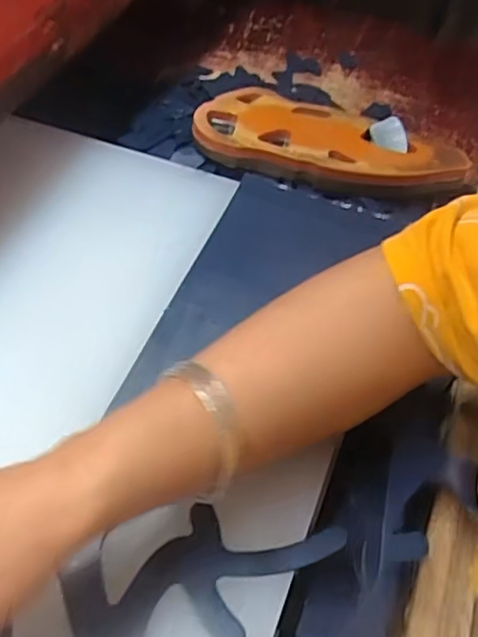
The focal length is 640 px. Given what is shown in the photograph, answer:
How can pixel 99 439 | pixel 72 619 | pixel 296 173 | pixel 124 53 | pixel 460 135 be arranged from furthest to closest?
pixel 124 53, pixel 460 135, pixel 296 173, pixel 72 619, pixel 99 439

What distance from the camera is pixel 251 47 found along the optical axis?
74.4 centimetres

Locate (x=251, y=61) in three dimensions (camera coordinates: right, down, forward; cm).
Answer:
(1.5, -29.3, 72.8)

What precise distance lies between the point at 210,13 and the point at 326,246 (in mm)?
478

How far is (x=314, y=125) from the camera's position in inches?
22.61

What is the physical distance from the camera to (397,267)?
11.85 inches

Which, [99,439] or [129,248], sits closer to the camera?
[99,439]

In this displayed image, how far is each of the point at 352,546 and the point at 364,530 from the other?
0.46 inches

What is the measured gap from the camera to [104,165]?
1.716ft

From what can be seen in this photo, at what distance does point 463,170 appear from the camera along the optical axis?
54.6cm

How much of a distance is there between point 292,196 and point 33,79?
0.728ft

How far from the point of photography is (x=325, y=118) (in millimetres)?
592

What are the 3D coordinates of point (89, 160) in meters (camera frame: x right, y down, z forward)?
(-0.121, -0.129, 0.525)

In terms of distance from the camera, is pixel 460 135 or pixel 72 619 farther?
pixel 460 135

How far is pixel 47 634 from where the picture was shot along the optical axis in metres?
0.301

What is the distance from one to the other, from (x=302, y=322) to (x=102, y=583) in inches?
6.38

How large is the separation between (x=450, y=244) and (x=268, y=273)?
182 mm

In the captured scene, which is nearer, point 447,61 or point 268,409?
point 268,409

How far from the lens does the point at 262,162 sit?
53.7cm

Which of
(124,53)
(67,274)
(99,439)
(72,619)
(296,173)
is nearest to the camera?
(99,439)

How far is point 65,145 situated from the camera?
20.67 inches

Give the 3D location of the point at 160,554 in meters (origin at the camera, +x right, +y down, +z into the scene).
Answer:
(-0.040, 0.121, 0.330)

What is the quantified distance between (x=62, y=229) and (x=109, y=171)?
69 mm
